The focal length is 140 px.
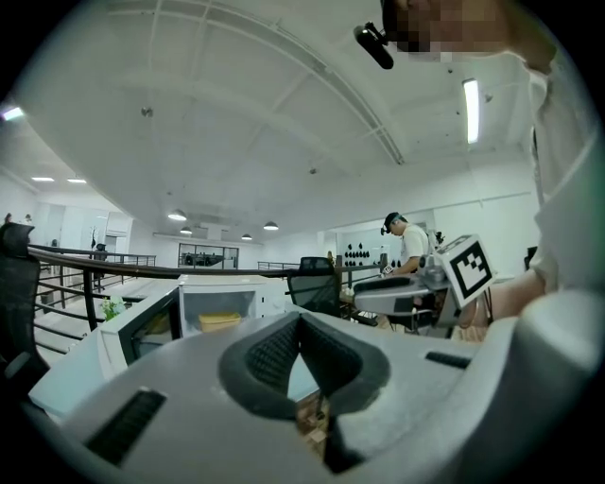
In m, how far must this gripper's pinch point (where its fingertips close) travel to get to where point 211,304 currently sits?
0.667

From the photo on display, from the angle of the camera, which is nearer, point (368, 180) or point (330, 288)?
point (330, 288)

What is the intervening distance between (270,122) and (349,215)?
3.095 metres

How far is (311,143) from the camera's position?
8.617 ft

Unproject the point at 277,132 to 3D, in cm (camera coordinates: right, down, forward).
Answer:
(-49.6, -223.0, 246.7)

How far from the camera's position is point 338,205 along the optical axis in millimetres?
4273

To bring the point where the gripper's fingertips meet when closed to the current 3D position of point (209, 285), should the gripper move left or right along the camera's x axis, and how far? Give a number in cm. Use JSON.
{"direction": "left", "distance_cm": 34.9}

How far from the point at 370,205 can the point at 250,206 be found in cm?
445.6

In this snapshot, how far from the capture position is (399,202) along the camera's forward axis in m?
3.054

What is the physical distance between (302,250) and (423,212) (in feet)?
14.052

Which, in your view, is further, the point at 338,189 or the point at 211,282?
the point at 338,189

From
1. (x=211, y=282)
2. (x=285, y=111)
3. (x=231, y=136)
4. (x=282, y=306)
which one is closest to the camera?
(x=211, y=282)

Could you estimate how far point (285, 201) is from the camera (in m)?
5.433

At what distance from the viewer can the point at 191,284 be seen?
1.401 ft

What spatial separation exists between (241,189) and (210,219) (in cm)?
257.1

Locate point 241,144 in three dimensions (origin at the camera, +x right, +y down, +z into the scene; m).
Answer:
(-1.332, -2.168, 2.650)

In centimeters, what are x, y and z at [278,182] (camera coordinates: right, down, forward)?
(-73.6, -186.1, 425.1)

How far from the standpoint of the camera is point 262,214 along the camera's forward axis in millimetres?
6282

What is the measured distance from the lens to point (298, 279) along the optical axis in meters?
1.194

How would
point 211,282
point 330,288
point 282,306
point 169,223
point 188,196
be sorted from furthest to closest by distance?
point 169,223 > point 188,196 > point 330,288 > point 282,306 > point 211,282

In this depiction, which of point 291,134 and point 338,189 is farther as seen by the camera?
point 338,189

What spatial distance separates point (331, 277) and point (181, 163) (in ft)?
14.064

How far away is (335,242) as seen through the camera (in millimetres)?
5700

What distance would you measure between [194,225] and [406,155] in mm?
7725

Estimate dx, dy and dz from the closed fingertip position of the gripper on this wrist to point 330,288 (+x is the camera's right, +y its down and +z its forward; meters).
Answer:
(0.255, 0.378, 1.153)

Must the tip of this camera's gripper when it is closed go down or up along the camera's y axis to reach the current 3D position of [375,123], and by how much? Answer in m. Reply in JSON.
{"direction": "up", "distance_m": 2.151}

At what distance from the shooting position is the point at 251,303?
0.589 metres
